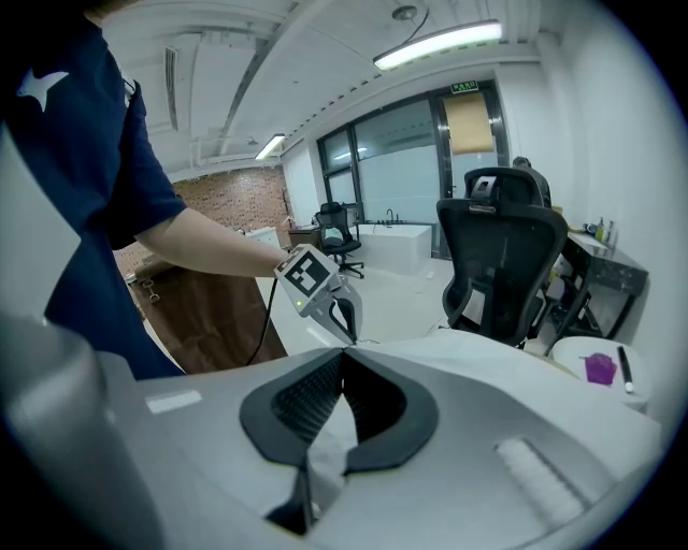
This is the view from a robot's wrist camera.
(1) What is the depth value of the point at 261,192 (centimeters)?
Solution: 367.8 centimeters
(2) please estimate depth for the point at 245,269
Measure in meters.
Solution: 0.249 meters
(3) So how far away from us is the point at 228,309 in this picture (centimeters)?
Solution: 46.8 centimeters
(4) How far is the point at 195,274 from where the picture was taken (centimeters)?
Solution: 37.5 centimeters
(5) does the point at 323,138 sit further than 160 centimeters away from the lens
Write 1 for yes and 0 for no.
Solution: 1
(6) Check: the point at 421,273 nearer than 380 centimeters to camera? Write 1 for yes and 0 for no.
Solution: 1
